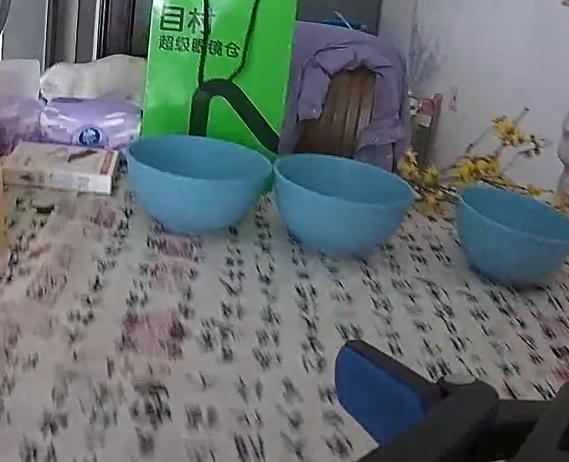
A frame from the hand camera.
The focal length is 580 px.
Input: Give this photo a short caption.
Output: Three bowls on a patterned tablecloth
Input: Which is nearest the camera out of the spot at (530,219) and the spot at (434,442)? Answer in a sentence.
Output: The closer one is the spot at (434,442).
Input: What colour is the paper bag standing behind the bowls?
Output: Bright green
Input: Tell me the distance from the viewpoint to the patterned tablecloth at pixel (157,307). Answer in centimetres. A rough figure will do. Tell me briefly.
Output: Roughly 43 centimetres.
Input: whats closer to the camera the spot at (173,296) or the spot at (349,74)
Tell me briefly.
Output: The spot at (173,296), I think.
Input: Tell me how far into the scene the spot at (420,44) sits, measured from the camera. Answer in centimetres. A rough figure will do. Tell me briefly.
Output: Looks like 245 centimetres.
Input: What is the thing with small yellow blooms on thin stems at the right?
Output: It is a spray of yellow flowers.
